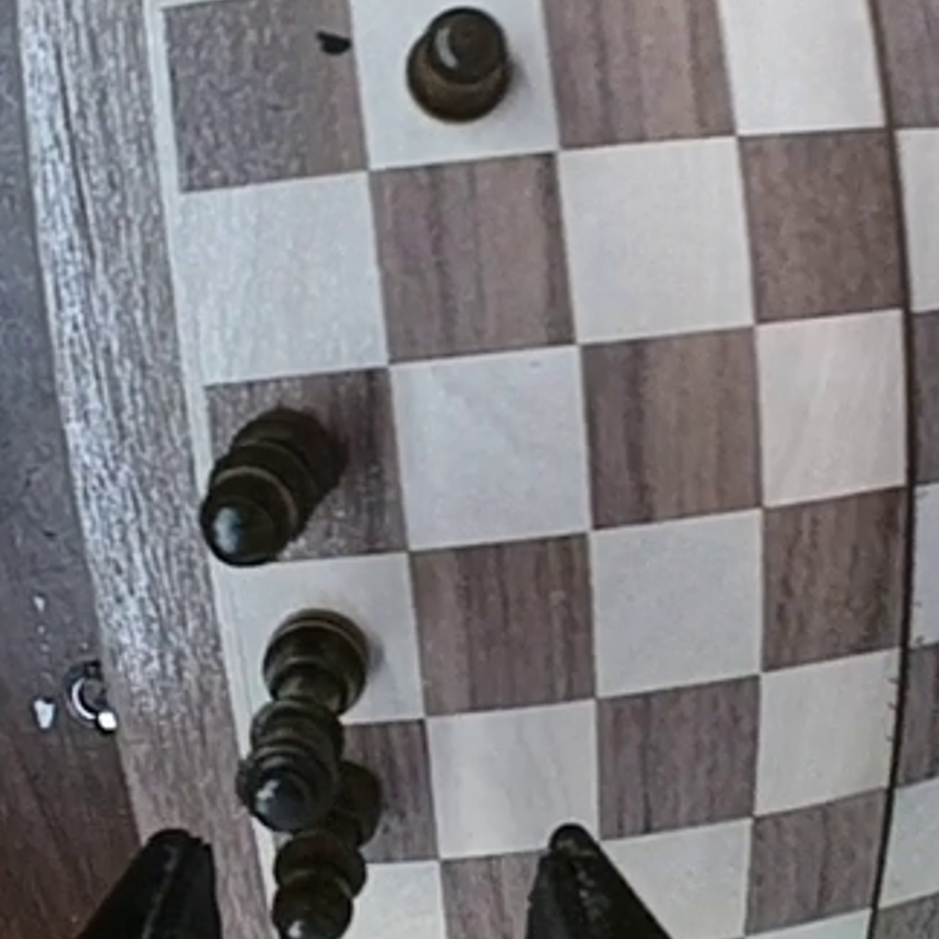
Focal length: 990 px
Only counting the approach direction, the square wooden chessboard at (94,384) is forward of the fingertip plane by 7.9 cm.
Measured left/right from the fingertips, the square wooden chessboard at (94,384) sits 4.4 cm to the left.
